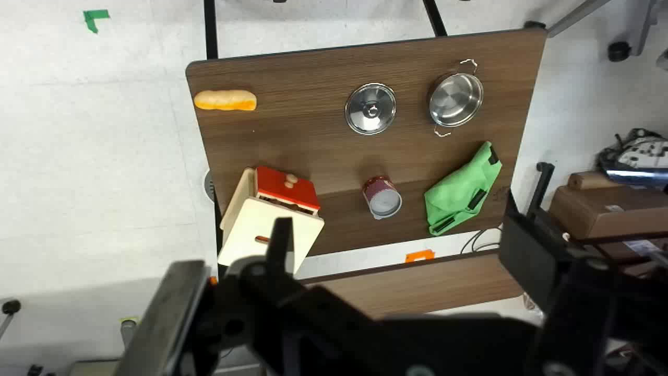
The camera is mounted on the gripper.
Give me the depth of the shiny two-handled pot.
Close to 71.9 cm.

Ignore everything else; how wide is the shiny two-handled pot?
10.6 cm, roughly.

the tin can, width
About 6.6 cm across.

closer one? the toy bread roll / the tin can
I'd say the toy bread roll.

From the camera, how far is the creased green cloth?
The camera is 81.0 cm from the creased green cloth.

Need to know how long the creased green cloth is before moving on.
It measures roughly 20.2 cm.

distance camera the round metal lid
Around 70.3 cm.

